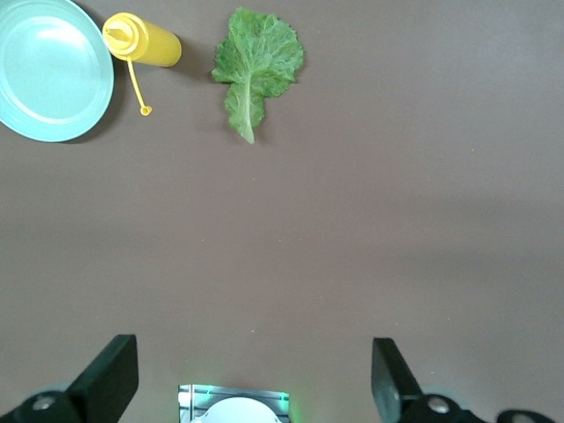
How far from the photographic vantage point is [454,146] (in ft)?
1.894

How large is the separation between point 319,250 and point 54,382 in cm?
54.1

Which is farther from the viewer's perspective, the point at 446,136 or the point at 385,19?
the point at 446,136

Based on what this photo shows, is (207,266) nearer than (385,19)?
No

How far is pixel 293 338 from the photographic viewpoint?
2.250ft

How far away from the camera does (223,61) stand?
54.7 cm

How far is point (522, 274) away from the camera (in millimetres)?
636

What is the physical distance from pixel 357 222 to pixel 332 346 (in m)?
0.227

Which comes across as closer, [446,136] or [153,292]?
[446,136]

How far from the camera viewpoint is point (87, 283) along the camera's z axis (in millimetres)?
668

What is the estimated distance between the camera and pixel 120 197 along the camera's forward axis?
24.37 inches

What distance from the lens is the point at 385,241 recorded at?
626mm

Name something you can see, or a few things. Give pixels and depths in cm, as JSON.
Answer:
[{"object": "mint-green plate", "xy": [39, 63], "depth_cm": 55.6}, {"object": "lettuce leaf", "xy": [257, 61], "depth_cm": 53.1}, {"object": "yellow squeeze bottle", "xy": [144, 41], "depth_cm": 41.8}]

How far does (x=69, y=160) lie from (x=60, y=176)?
1.20 inches

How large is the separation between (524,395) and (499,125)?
48.5 cm

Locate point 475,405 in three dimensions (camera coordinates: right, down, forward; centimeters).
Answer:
(34.6, 34.8, 71.6)

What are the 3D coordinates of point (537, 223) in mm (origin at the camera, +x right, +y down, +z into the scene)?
(394, 19, 609)

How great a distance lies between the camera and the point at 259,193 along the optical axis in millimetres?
610
